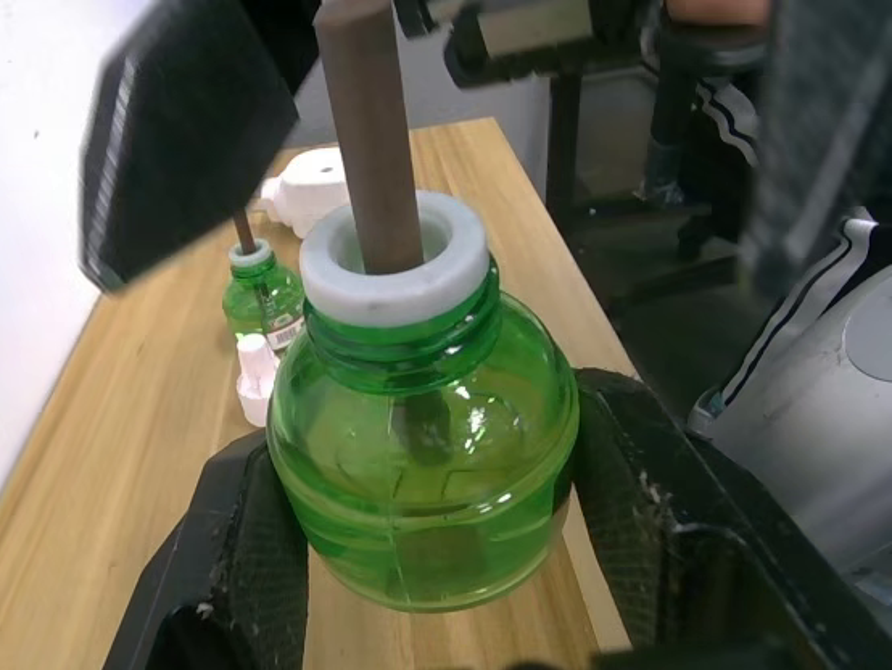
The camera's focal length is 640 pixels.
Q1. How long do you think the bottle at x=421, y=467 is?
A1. 57 millimeters

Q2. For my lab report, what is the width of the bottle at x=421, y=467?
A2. 40 millimeters

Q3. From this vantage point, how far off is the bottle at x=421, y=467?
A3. 76 millimeters

